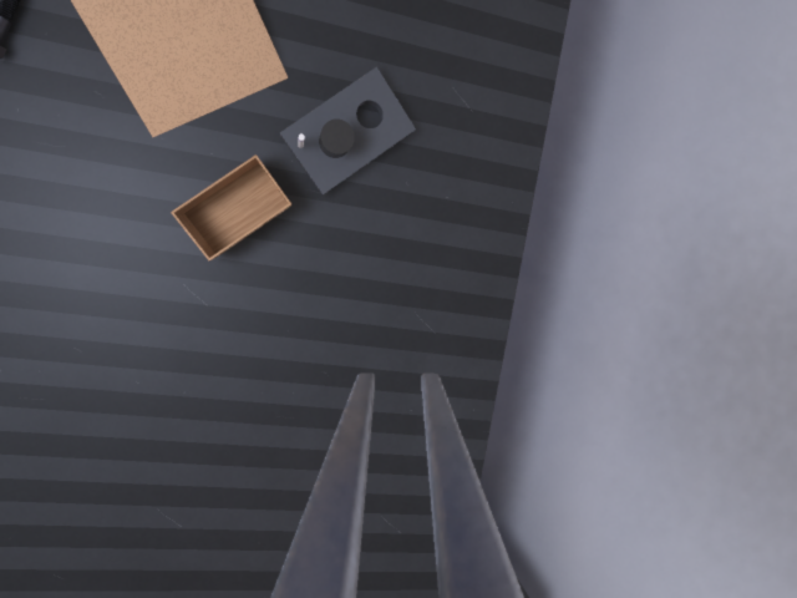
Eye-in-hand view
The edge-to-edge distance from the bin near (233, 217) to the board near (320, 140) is 1.1 inches.
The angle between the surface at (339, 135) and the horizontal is 0°.
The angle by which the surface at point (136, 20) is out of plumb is 77°.
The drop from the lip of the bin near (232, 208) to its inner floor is 1.6 inches.
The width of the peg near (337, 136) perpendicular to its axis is 1.1 inches.
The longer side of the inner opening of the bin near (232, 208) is 3.2 inches.
